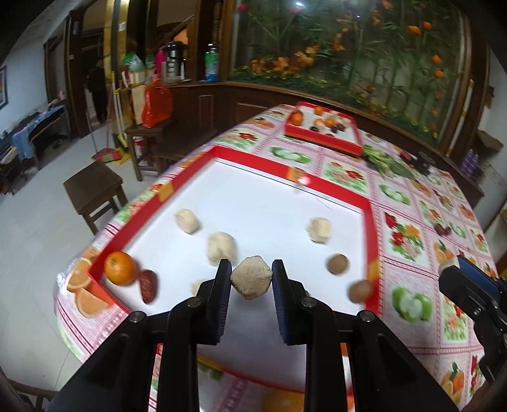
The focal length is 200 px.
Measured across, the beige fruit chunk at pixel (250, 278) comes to 2.3 centimetres.
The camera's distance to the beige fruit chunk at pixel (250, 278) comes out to 10.9 centimetres.
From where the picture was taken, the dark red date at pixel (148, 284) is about 12.8 centimetres away.
